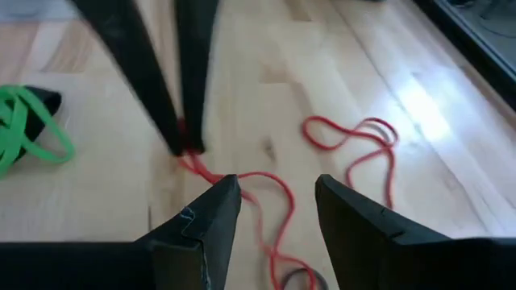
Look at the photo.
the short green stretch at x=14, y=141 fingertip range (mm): 149
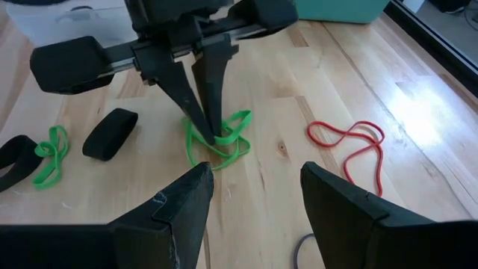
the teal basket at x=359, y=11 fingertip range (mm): 380
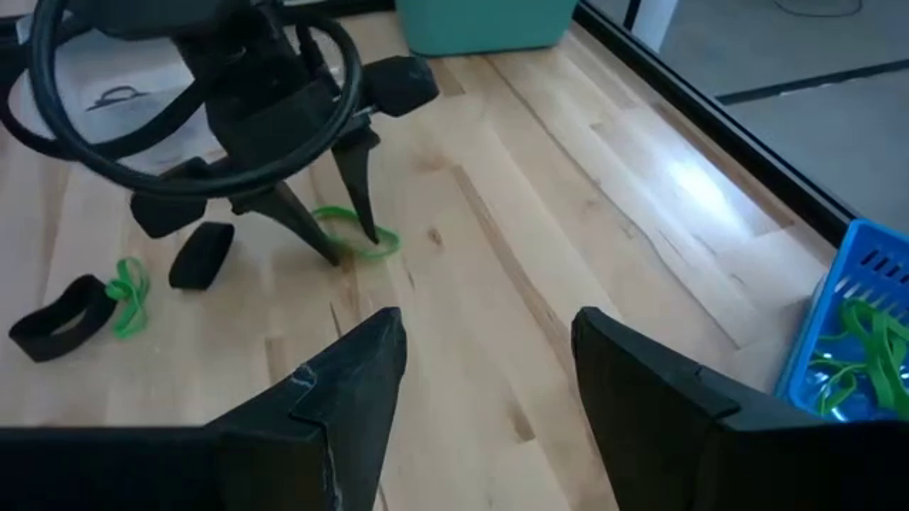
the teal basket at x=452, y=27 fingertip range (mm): 432
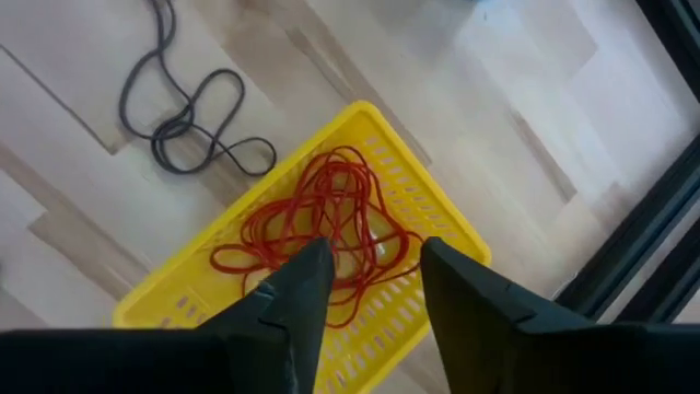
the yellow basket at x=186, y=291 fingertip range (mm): 143
